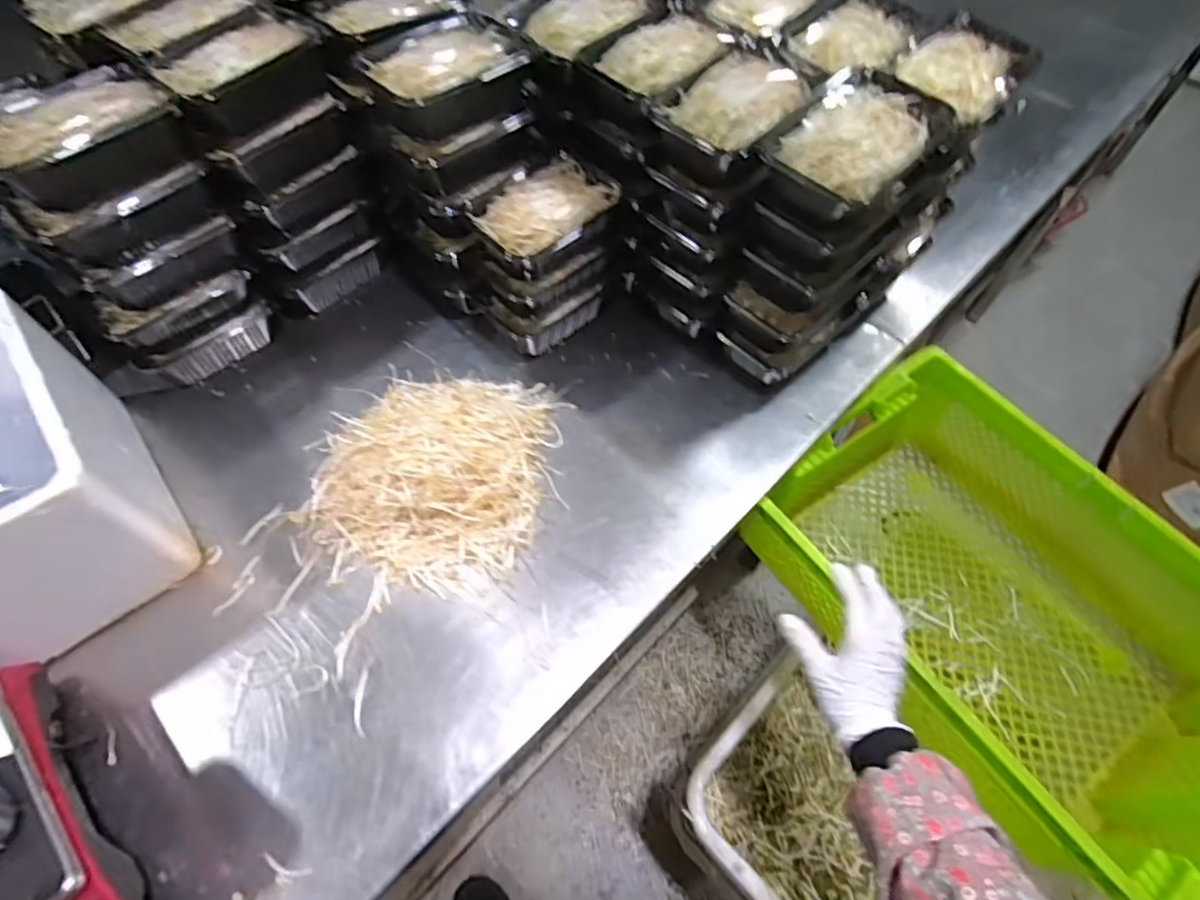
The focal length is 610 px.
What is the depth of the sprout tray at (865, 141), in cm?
60.7
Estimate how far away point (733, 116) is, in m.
0.614
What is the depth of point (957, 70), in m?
0.644
